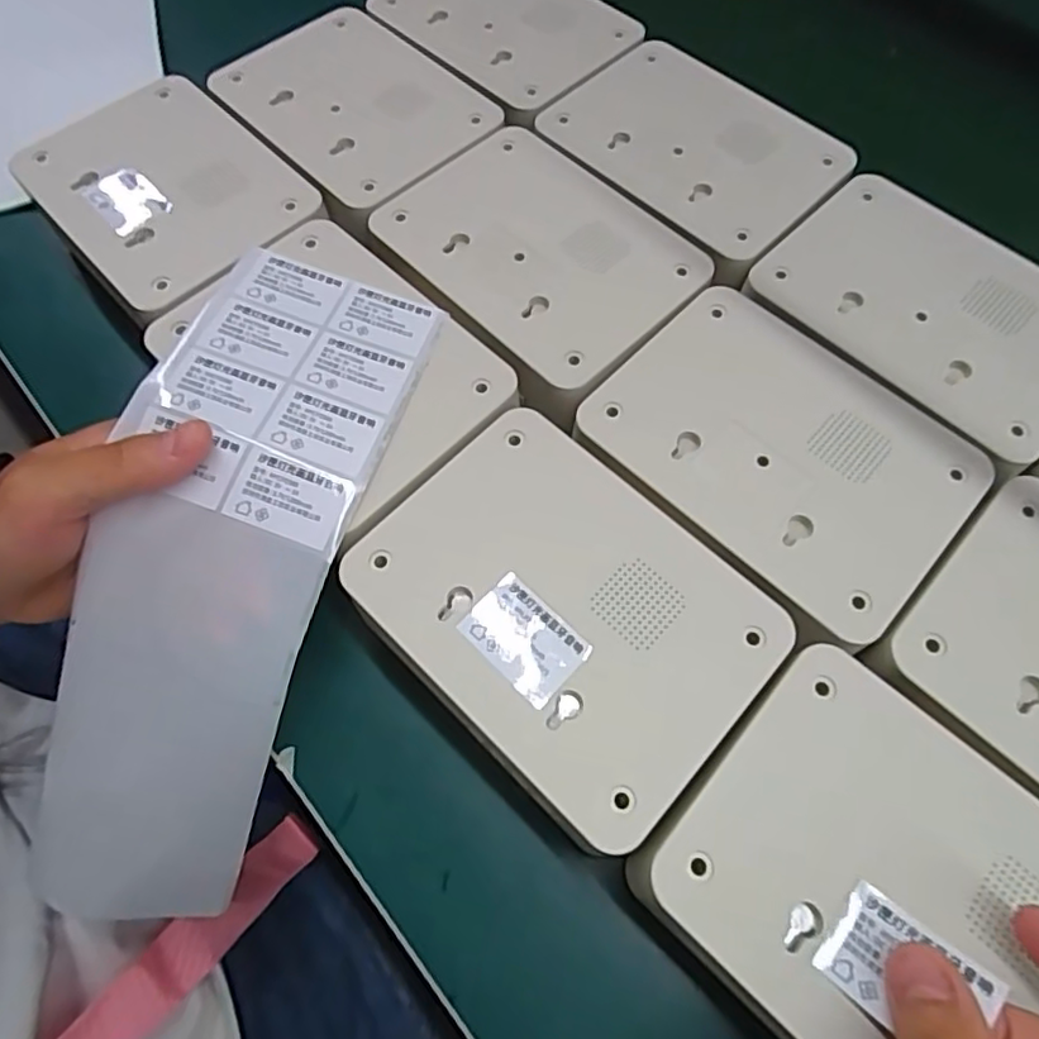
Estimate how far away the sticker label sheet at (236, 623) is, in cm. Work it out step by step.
Opposite edges: (321, 268), (80, 920)
True span ≈ 27.6 cm
Apparent span = √((321 − 80)² + (920 − 268)²) = 695 px
Focal length ≈ 710 px
Distance = focal length × true span ÷ apparent span = 710 × 27.6 ÷ 695 = 28.2 cm
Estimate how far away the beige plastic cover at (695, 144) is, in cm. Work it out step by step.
Opposite edges: (597, 73), (797, 223)
True span ≈ 12.8 cm
Apparent span = √((797 − 597)² + (223 − 73)²) = 250 px
Distance = focal length × true span ÷ apparent span = 710 × 12.8 ÷ 250 = 36.4 cm
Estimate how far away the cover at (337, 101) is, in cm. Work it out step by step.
Opposite edges: (207, 81), (503, 119)
True span ≈ 15.9 cm
Apparent span = √((503 − 207)² + (119 − 81)²) = 298 px
Distance = focal length × true span ÷ apparent span = 710 × 15.9 ÷ 298 = 37.9 cm
